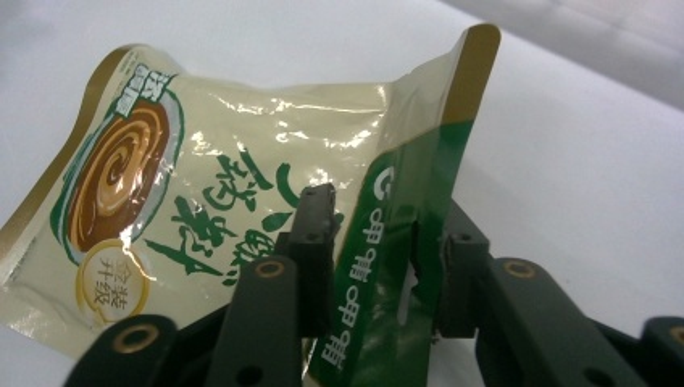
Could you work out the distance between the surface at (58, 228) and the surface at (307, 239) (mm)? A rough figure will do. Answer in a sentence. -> From the surface at (58, 228) to the surface at (307, 239) it is 111 millimetres.
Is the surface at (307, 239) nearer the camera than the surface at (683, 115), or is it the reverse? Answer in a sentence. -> Of the surface at (307, 239) and the surface at (683, 115), nearest the camera position is the surface at (307, 239).
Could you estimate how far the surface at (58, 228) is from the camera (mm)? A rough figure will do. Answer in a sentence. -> Relative to the camera, the surface at (58, 228) sits at a depth of 129 millimetres.
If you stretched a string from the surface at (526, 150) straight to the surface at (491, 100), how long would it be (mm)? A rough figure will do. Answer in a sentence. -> The Euclidean distance from the surface at (526, 150) to the surface at (491, 100) measures 24 millimetres.
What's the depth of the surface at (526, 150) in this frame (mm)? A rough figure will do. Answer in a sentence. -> From where the picture was taken, the surface at (526, 150) is about 122 millimetres away.
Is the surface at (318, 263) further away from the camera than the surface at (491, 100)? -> No.
